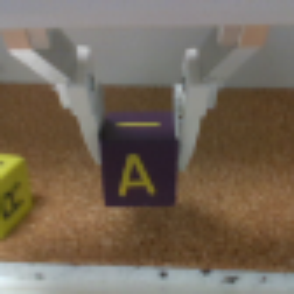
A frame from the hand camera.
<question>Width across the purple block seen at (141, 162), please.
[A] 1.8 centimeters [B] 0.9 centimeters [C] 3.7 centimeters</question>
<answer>[C]</answer>
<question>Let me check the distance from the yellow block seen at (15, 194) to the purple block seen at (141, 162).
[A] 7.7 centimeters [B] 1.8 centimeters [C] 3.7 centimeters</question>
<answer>[A]</answer>
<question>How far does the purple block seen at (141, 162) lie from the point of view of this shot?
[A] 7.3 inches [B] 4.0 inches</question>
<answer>[A]</answer>
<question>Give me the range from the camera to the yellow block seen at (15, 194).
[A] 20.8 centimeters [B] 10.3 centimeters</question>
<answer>[A]</answer>
